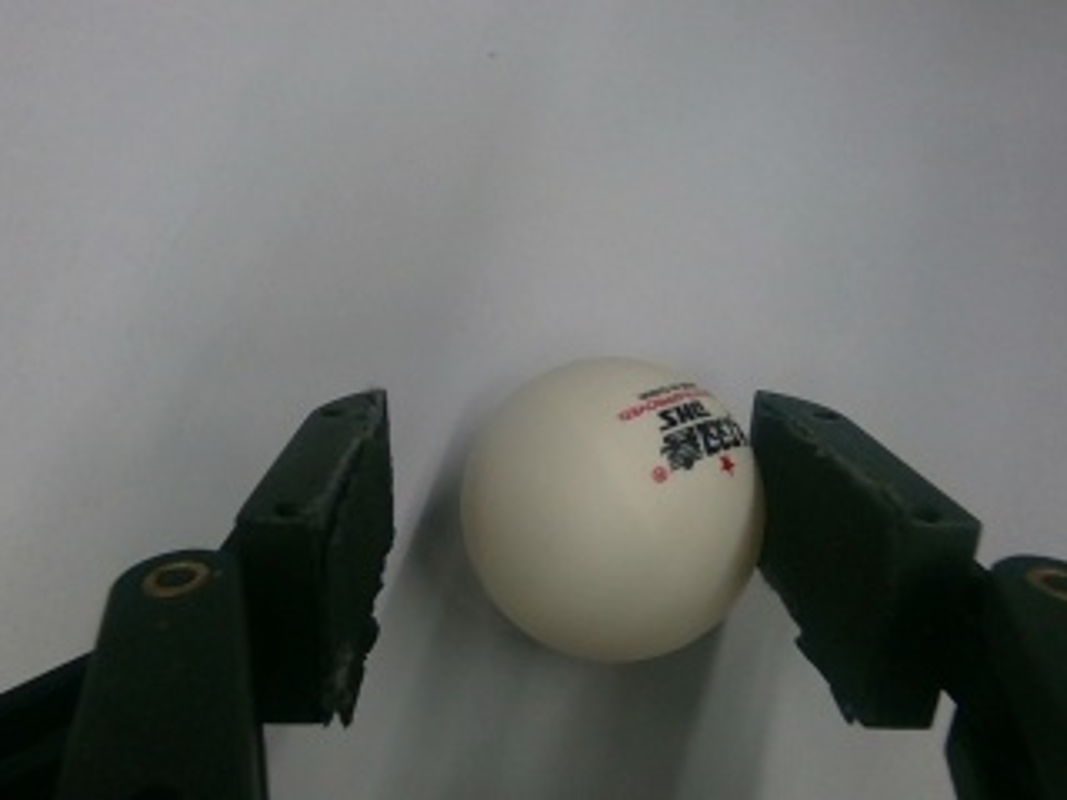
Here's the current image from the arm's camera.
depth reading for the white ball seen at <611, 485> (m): 0.081
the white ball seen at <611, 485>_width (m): 0.033
